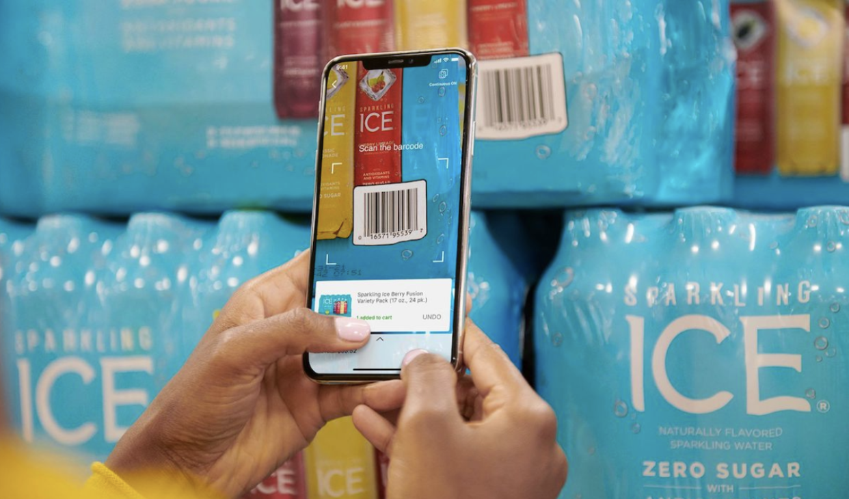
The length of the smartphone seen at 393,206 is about 15 centimetres.
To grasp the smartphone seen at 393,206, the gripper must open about 7 centimetres.
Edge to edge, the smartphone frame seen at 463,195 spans 7 centimetres.
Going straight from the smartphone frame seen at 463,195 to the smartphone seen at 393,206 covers 4 centimetres.
